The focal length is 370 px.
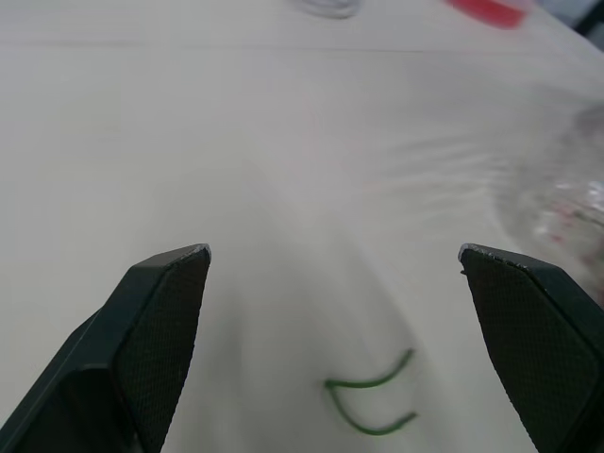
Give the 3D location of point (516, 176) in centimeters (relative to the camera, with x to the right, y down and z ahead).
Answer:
(17.0, -4.4, 29.7)

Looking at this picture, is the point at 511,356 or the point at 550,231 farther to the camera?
the point at 550,231

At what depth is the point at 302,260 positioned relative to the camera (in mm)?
180

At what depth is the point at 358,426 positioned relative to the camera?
0.142 meters

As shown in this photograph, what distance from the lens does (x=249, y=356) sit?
0.137m

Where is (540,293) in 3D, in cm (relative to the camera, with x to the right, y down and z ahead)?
(4.5, 1.2, 7.0)

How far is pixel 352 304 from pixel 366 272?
0.84 inches

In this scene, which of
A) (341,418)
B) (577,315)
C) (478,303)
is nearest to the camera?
(577,315)

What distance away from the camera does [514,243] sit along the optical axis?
242 mm

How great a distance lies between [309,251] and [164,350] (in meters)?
0.118

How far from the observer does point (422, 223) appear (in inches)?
8.85

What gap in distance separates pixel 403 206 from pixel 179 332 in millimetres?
179

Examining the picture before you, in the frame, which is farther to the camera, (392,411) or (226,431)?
(392,411)

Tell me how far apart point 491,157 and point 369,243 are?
0.167 m

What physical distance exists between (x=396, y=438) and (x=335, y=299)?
0.061m

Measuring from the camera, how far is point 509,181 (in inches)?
11.31

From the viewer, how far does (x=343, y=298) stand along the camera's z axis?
0.574 feet

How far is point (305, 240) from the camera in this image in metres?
0.189

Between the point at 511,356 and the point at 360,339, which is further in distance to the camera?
the point at 360,339

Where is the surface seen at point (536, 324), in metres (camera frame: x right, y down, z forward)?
(0.044, 0.018, 0.070)

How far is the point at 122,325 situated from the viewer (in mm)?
62

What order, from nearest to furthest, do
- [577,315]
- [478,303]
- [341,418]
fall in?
[577,315]
[478,303]
[341,418]
